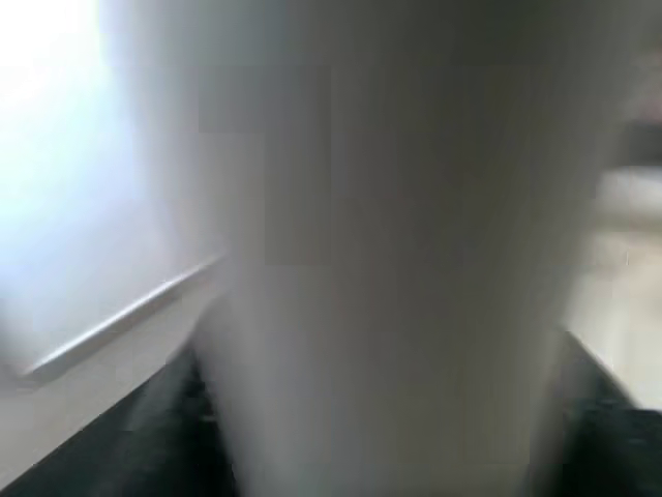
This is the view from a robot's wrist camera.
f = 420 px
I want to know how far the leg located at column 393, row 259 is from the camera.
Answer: 50mm
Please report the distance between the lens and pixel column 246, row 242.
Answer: 53mm
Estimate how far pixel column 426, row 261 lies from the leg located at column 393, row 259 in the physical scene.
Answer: 4mm
